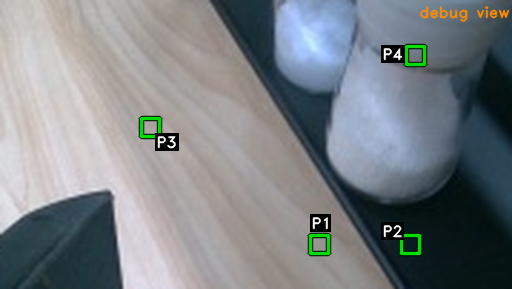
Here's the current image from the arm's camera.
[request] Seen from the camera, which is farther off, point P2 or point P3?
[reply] point P3
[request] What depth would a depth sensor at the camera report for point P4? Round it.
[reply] 23 centimeters
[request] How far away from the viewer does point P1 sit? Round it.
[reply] 32 centimeters
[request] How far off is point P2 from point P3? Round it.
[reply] 16 centimeters
